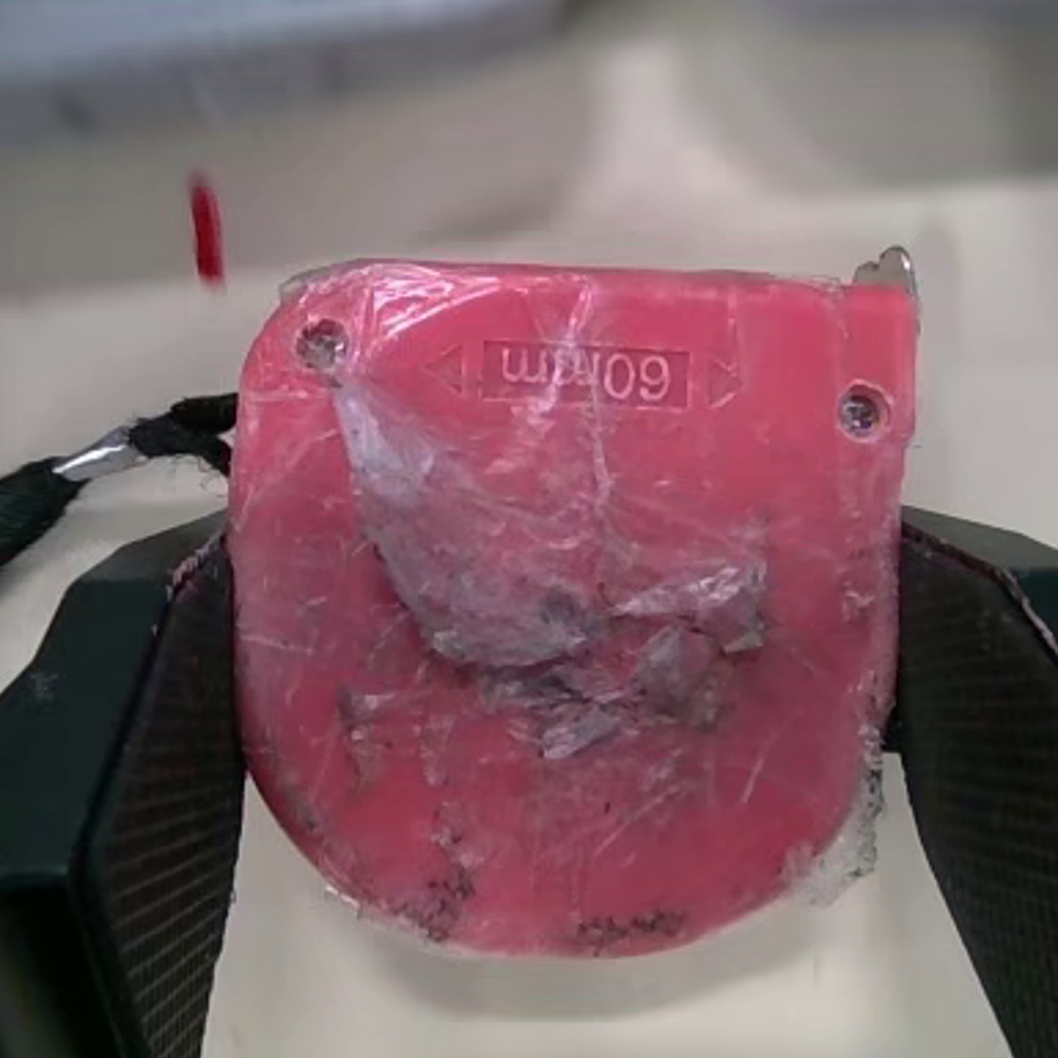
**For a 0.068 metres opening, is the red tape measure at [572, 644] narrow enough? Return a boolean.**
true

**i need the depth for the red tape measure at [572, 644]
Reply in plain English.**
The scene depth at the red tape measure at [572, 644] is 0.085 metres.

